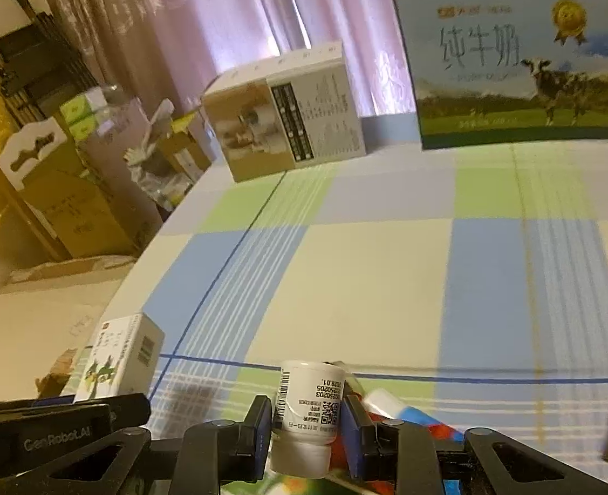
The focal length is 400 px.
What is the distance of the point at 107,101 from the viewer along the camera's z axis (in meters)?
1.240

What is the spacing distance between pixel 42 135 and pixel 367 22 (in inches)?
47.40

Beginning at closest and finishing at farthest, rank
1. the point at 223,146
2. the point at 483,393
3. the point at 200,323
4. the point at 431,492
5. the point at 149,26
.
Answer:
the point at 431,492
the point at 483,393
the point at 200,323
the point at 223,146
the point at 149,26

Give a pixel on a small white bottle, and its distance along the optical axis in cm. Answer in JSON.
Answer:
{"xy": [307, 415], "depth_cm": 12.9}

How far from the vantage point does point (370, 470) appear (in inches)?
3.55

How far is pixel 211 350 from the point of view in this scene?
323 millimetres

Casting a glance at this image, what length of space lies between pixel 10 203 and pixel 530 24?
148.5 cm

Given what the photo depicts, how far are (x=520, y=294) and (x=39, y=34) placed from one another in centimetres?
204.6

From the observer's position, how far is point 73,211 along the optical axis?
3.454 feet

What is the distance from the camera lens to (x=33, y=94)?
134.9 centimetres

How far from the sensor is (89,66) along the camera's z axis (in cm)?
158.2

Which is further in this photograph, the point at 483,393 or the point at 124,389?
the point at 483,393

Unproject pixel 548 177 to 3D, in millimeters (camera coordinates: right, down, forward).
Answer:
(265, -86, 380)

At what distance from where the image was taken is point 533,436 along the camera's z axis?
0.632ft

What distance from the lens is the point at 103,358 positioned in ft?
0.710

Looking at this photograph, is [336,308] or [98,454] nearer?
[98,454]

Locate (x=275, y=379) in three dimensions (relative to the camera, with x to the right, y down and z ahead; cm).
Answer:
(-2.1, 9.6, 28.3)

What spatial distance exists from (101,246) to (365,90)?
1043mm
